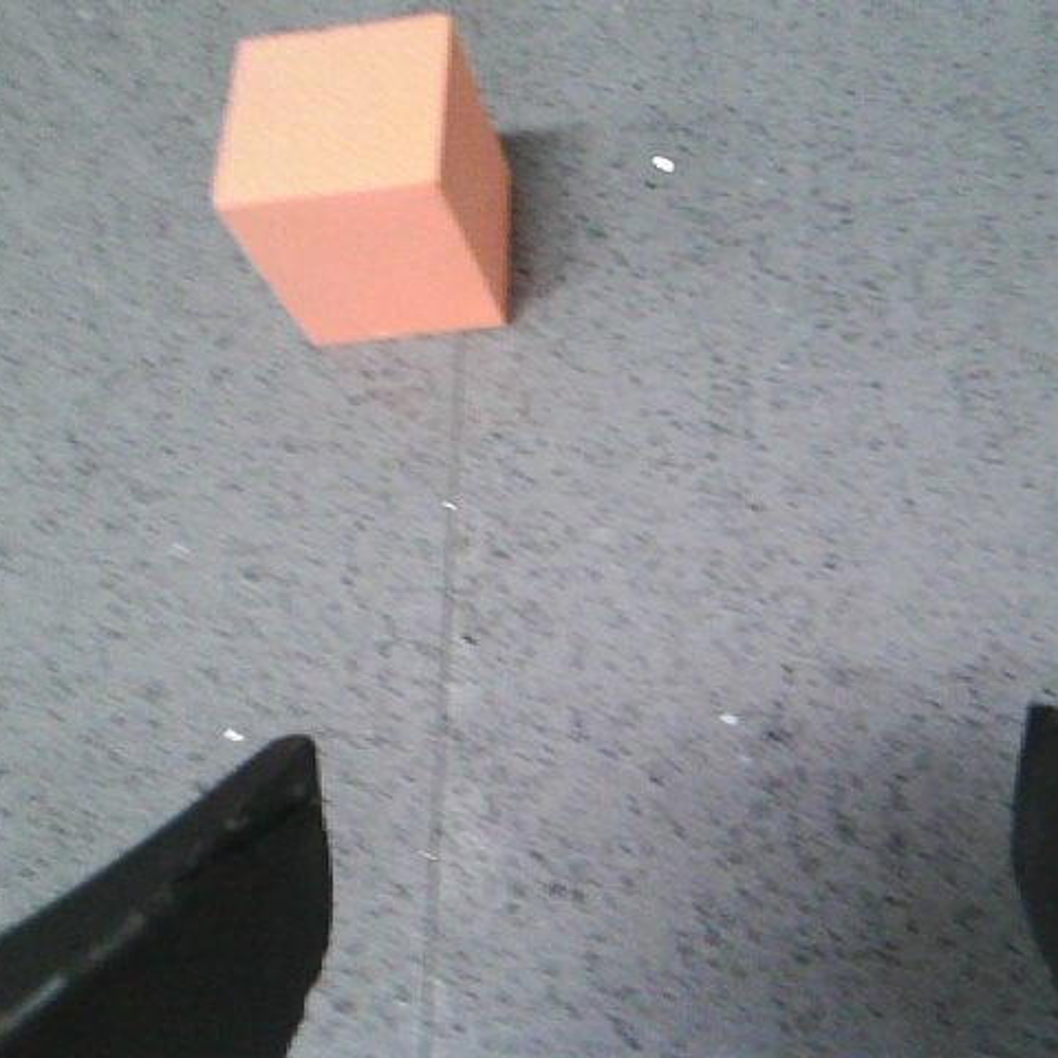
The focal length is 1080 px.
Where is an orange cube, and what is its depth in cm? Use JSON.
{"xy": [360, 188], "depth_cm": 27.5}
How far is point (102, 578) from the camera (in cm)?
30.6
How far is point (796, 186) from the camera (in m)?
0.334
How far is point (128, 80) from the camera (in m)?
0.397
